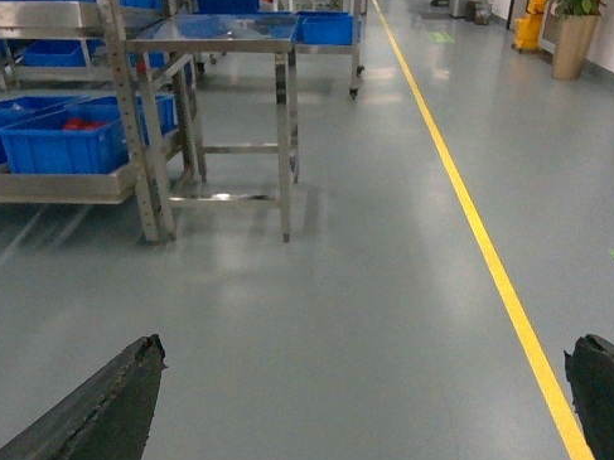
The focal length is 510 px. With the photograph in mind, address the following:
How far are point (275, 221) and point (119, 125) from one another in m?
0.736

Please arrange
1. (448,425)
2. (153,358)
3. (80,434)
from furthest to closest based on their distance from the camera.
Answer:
(448,425) → (153,358) → (80,434)

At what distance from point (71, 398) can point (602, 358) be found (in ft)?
0.298

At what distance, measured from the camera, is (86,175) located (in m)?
1.762

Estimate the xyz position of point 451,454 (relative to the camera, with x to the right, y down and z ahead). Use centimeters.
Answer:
(34.8, 53.9, 119.9)

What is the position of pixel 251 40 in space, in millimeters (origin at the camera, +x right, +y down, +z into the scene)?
(-181, -621, 1668)

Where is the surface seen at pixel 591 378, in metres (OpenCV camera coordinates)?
(0.052, 0.027, 0.091)

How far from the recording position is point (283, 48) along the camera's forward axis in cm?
168.0

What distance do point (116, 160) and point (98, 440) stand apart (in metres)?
1.956

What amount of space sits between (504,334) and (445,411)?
1.270 feet

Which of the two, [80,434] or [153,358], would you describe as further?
[153,358]

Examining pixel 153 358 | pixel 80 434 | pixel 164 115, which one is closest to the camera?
pixel 80 434

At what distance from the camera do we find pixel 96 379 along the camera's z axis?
0.084 meters

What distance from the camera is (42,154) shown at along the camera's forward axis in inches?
69.27

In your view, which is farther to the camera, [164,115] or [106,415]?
[164,115]

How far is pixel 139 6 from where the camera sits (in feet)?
6.768

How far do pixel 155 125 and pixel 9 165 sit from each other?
0.552m

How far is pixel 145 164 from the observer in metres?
1.881

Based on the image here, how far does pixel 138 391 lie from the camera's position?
87mm

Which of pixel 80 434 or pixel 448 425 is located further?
pixel 448 425

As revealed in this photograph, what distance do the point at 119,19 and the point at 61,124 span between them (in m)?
0.663

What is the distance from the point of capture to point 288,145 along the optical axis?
1.847 metres

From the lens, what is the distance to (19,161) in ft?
5.830
